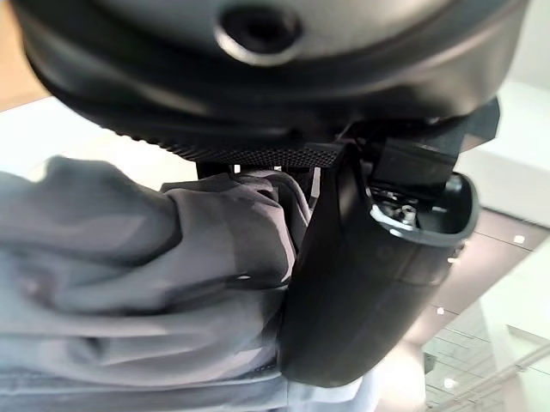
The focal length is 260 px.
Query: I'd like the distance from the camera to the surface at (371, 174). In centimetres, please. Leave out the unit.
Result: 6.6
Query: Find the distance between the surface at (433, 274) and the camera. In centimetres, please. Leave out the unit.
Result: 6.5
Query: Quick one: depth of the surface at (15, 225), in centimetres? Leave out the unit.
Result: 7.8
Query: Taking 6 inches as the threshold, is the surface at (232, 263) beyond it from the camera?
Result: no
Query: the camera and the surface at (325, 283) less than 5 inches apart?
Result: yes
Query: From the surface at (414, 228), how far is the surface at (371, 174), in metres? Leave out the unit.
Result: 0.017
